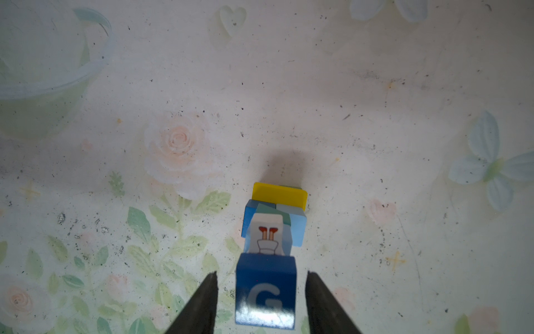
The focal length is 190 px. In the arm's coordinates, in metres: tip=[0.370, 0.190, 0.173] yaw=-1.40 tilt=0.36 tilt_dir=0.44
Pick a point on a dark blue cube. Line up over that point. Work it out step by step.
Dark blue cube: at (266, 274)
Where the gripper would land: (260, 283)
Offset right in the image ≈ 0.003 m
Offset up in the image ≈ 0.008 m
Image right, in the arm's axes = (cos(yaw), sin(yaw)) = (cos(-1.40), sin(-1.40)) = (0.170, -0.985)
Image up, in the arm's axes = (-sin(yaw), cos(yaw)) = (0.985, 0.170)
Move = offset right × image right + offset up × image up = 0.003 × (0.170, -0.985) + 0.008 × (0.985, 0.170) = (0.008, -0.002) m
Goal = tip + move = (0.370, 0.190) + (0.008, -0.002) = (0.378, 0.188) m
Distance to move = √(0.008² + (-0.002)²) = 0.008 m
Lined up before moving (within 0.02 m)? 0.008 < 0.02, so yes
